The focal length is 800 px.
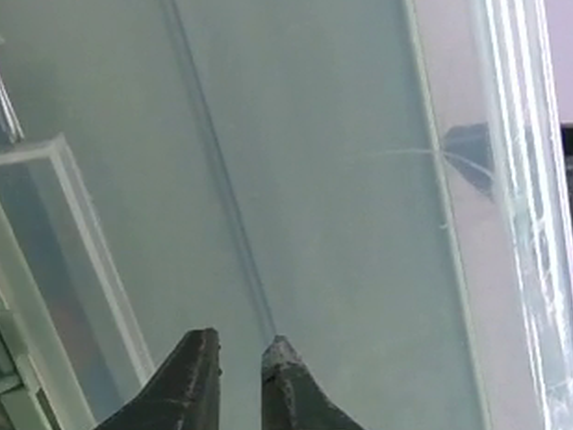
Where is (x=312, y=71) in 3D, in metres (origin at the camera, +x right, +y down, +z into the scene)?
(0.005, -0.028, 0.160)

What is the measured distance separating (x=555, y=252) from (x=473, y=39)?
0.152ft

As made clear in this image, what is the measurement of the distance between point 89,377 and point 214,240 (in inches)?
1.59

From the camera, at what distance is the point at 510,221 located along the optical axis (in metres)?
0.163

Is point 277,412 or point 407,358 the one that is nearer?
point 277,412

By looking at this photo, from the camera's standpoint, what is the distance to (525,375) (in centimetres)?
17.4

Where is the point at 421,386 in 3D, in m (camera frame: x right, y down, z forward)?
(0.031, 0.040, 0.188)

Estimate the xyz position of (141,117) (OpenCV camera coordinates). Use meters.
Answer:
(-0.031, -0.020, 0.168)

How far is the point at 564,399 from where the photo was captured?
17.5cm

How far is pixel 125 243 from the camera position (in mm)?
177

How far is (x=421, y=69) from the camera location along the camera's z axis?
0.158 m

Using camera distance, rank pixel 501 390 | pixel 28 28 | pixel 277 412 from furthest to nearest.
pixel 501 390 → pixel 28 28 → pixel 277 412

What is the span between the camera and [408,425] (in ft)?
0.631

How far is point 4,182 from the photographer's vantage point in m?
0.145

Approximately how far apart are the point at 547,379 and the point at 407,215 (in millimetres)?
46

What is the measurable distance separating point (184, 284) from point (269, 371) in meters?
0.064

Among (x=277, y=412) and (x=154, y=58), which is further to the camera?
(x=154, y=58)

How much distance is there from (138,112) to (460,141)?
66mm

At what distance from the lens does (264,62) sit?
161 millimetres

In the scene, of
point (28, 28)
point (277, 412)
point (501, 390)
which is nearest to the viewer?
point (277, 412)

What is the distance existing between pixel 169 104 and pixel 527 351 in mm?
91

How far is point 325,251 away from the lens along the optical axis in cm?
17.6

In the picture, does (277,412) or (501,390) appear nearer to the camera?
(277,412)
